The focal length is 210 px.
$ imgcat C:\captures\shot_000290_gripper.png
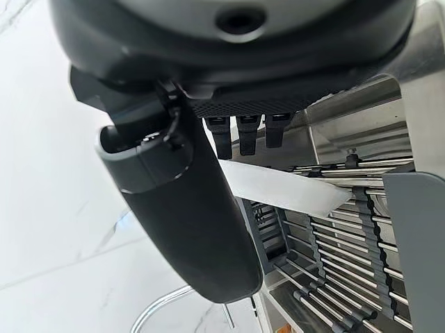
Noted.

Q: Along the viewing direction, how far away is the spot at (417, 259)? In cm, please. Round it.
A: 12 cm.
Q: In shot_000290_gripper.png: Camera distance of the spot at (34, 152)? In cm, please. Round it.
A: 43 cm.
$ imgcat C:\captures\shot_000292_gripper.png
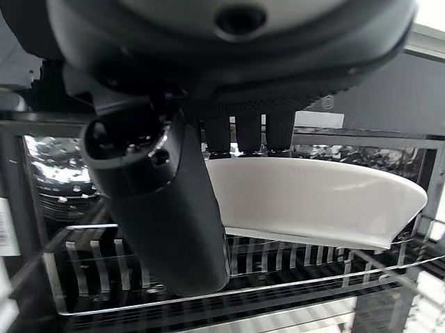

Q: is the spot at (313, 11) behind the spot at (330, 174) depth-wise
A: No.
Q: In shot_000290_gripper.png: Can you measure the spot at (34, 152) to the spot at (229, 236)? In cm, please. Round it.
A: 53 cm.
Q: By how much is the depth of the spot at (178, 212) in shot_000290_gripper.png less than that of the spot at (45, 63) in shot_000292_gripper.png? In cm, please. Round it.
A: 11 cm.
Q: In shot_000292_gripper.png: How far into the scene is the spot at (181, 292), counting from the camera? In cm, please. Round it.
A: 9 cm.
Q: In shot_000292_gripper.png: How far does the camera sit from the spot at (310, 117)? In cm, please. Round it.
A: 24 cm.
